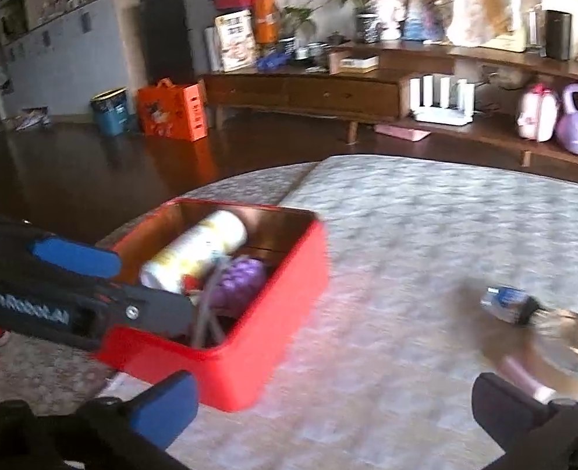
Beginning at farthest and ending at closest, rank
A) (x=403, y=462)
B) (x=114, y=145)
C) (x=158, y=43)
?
1. (x=114, y=145)
2. (x=158, y=43)
3. (x=403, y=462)

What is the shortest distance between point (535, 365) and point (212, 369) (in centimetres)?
22.9

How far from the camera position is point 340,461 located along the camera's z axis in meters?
0.252

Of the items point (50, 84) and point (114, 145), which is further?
point (50, 84)

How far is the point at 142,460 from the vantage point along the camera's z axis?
6.6 cm

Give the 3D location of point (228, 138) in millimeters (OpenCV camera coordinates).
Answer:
(-337, -528, 2337)

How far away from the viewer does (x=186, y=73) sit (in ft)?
7.754

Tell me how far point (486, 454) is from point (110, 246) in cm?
48.3

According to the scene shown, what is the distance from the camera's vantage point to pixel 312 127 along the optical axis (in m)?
2.290

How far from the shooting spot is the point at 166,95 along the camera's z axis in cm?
232.8

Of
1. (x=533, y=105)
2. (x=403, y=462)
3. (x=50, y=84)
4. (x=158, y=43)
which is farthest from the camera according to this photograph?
(x=50, y=84)

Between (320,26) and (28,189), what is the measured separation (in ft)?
6.390

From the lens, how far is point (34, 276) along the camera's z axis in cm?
13.7

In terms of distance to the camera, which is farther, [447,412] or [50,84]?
[50,84]

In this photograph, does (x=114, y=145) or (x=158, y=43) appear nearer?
(x=158, y=43)

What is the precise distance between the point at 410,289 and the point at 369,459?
178 mm

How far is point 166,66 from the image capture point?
2428 millimetres

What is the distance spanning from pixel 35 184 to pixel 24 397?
248.2cm

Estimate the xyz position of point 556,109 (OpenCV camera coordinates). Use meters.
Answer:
(1.008, -0.511, 1.393)

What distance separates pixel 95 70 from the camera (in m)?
2.898

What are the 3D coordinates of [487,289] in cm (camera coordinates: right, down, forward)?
(18.4, 4.9, 37.2)

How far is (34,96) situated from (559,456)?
4788mm

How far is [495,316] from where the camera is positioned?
1.116ft
